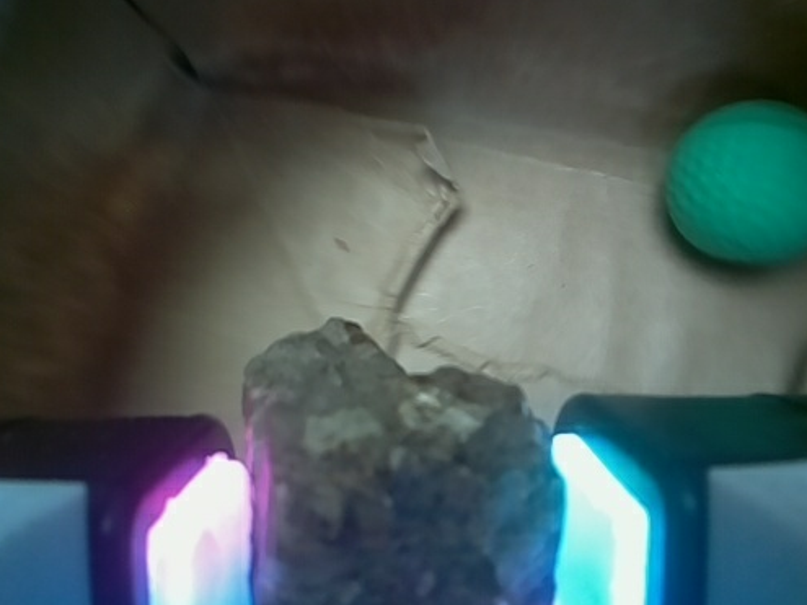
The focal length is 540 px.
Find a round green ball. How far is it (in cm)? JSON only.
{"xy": [758, 172], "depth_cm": 11.7}
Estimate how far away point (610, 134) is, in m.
0.15
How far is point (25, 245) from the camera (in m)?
0.14
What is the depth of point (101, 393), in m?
0.17
